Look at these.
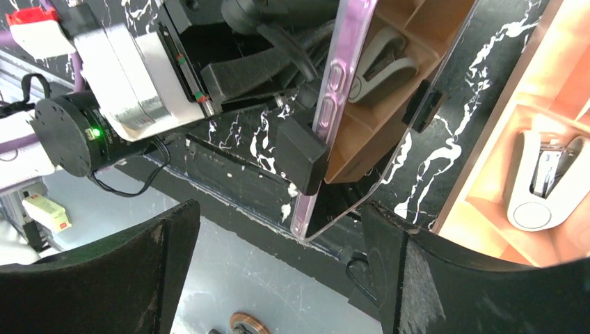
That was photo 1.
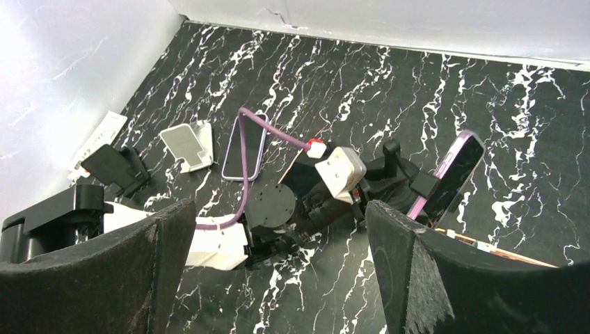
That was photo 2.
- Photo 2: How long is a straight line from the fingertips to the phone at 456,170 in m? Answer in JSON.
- {"estimate_m": 0.272}
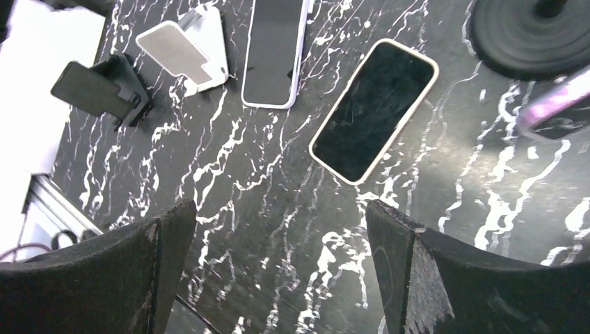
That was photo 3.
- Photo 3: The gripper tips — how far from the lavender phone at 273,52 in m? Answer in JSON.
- {"estimate_m": 0.279}
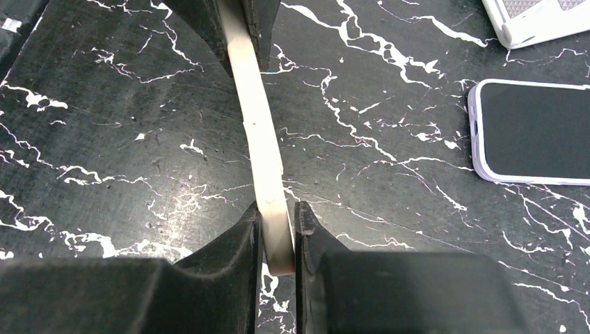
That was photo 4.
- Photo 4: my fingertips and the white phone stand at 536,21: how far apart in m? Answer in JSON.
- {"estimate_m": 0.232}
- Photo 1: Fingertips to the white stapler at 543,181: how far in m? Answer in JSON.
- {"estimate_m": 0.173}
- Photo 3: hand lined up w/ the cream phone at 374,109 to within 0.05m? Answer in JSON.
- {"estimate": false}
